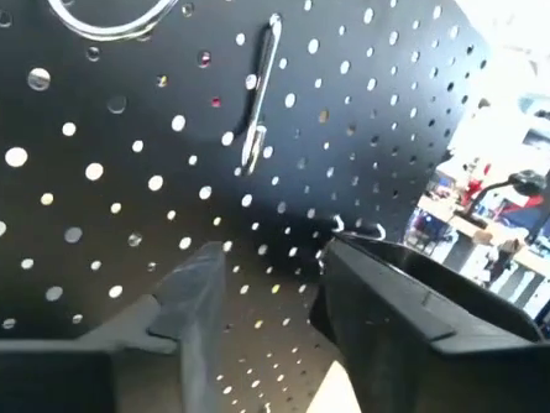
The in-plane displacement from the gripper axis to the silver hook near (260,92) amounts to 0.1 in left and 1.5 in up.
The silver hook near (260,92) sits 3.4 in from the gripper's fingertips.
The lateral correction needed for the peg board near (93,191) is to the left.
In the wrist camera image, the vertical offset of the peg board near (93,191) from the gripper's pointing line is 0.3 in up.
